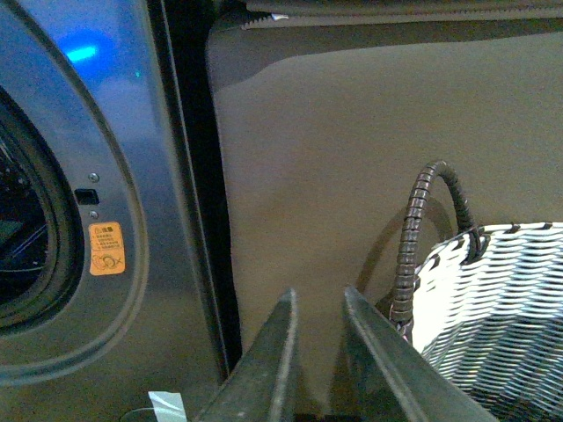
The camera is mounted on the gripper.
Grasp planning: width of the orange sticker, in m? About 0.032 meters across.
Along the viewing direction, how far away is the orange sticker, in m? The orange sticker sits about 0.321 meters away.
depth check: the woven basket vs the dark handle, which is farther The woven basket is the more distant one.
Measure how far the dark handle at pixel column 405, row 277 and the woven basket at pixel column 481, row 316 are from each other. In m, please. About 0.210 meters apart.
